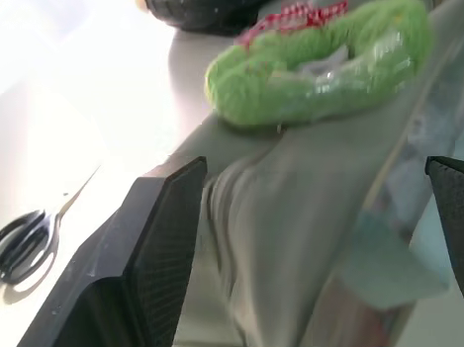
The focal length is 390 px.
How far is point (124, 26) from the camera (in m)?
0.535
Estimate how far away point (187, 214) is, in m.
0.085
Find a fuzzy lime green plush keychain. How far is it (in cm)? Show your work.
Location: (262, 83)
Edges: (210, 101), (430, 36)
Apparent span = sqrt((430 - 210)**2 + (101 - 36)**2) = 229 px
Actual span ~ 10.1 cm
Depth = focal length * actual span / apparent span = 390 * 10.1 / 229 = 17.2 cm
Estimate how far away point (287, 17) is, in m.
0.201
